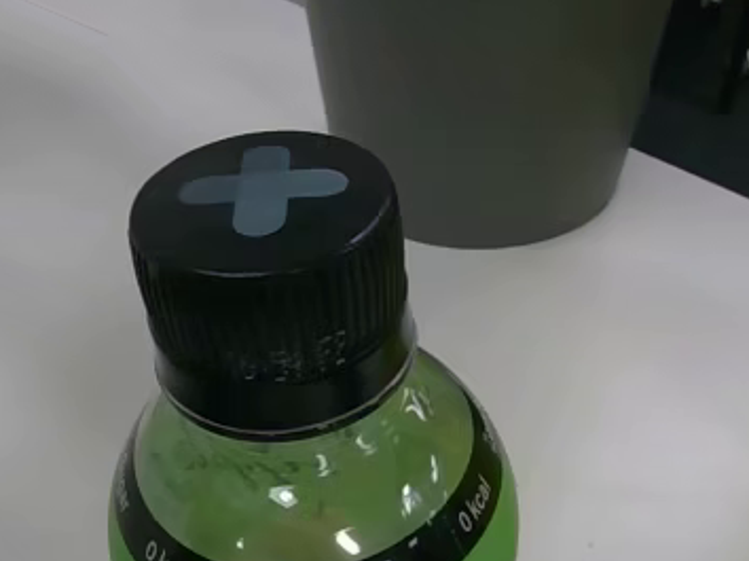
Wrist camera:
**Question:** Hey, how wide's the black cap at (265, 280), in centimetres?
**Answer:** 2.8 cm.

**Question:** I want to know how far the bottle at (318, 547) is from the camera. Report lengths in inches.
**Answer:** 4.0 in.

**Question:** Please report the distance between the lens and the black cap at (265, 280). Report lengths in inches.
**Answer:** 3.2 in.

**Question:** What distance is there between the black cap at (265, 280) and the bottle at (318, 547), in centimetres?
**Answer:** 3.6 cm.

